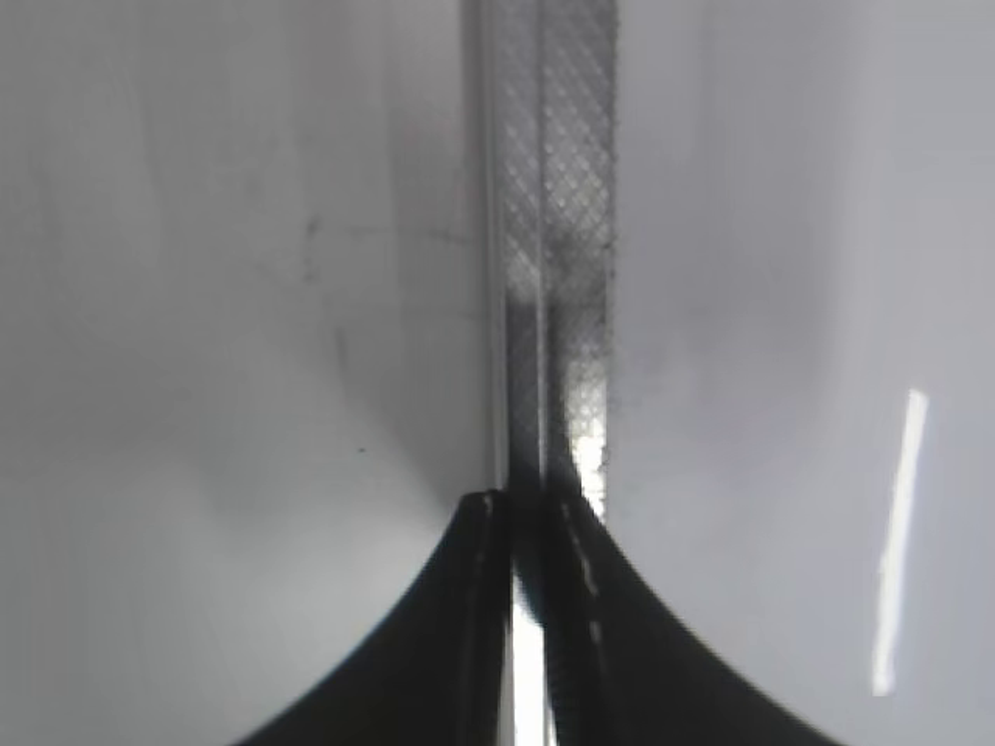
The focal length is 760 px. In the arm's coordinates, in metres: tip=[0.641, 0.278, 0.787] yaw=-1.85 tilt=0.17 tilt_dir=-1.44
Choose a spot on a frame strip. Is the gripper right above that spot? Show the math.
Frame strip: pixel (554, 232)
Where the gripper would land: (510, 542)
Offset right in the image ≈ 0.005 m
Offset up in the image ≈ 0.050 m
Image right, in the arm's axes = (cos(yaw), sin(yaw)) = (cos(-1.85), sin(-1.85)) = (-0.276, -0.961)
Image up, in the arm's axes = (-sin(yaw), cos(yaw)) = (0.961, -0.276)
Move = offset right * image right + offset up * image up = 0.005 * (-0.276, -0.961) + 0.050 * (0.961, -0.276) = (0.047, -0.019) m
Target = tip + move = (0.641, 0.278) + (0.047, -0.019) = (0.688, 0.259) m
Distance to move = sqrt(0.047^2 + (-0.019)^2) = 0.051 m
Lined up (within 0.02 m)? 0.051 >= 0.02, so no
